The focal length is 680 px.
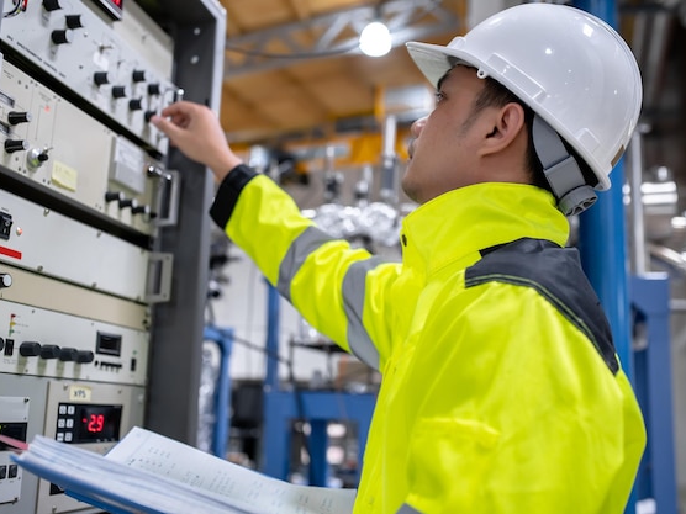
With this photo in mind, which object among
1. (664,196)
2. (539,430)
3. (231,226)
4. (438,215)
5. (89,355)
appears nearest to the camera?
(539,430)

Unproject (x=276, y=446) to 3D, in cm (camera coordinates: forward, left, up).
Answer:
(322, 31, -91)

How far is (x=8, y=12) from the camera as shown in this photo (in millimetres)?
1005

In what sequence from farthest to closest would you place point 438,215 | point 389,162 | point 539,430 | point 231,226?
point 389,162, point 231,226, point 438,215, point 539,430

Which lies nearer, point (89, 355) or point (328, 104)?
point (89, 355)

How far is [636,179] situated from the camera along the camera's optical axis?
8.15ft

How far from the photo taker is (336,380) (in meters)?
3.75

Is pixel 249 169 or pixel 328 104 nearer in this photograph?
pixel 249 169

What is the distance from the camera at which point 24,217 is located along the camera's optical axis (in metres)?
1.06

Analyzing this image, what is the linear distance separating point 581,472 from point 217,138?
40.5 inches

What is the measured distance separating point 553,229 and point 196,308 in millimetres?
782

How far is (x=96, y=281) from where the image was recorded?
1262 millimetres

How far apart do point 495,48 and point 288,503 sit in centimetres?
78

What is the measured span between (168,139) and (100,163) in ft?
0.86

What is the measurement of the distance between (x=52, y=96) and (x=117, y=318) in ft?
1.45

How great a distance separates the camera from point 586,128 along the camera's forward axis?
103 cm

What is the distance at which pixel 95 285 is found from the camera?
126 centimetres

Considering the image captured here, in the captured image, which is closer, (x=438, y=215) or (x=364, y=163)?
(x=438, y=215)

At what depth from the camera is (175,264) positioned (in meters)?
1.47

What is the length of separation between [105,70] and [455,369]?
0.91m

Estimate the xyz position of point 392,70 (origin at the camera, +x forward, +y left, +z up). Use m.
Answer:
(5.70, -0.42, 1.56)

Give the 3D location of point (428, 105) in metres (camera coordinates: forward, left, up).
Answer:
(5.96, -0.75, 1.33)

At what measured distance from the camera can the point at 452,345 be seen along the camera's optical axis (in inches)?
29.2
